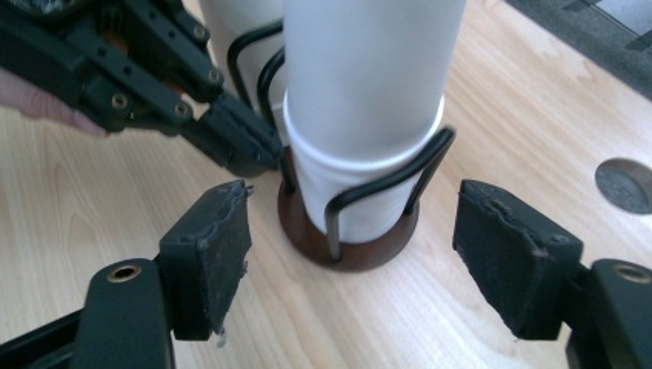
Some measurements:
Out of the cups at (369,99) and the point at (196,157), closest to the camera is the cups at (369,99).
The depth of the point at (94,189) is 29 cm.
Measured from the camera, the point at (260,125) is 16 cm away.
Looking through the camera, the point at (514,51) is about 33 cm away.
